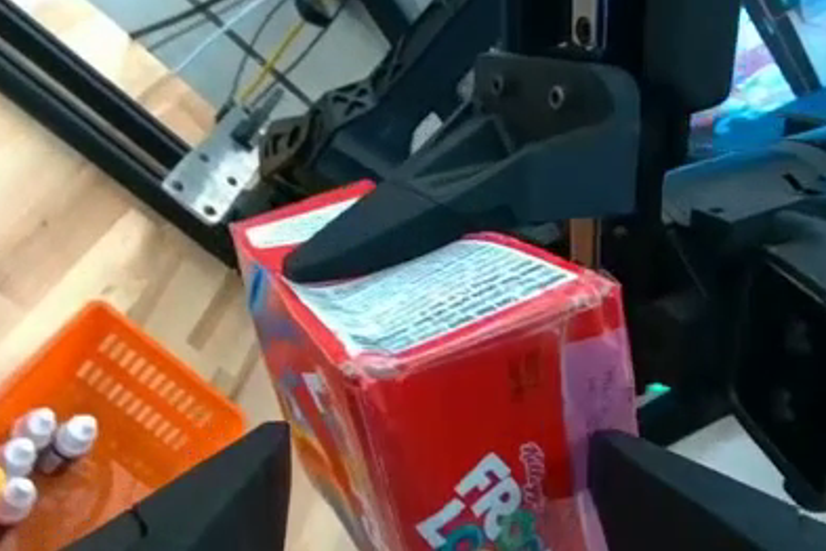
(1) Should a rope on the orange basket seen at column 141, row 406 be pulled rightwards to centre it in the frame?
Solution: Yes
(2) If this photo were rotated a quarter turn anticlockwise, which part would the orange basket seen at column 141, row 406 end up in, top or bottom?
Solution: Bottom
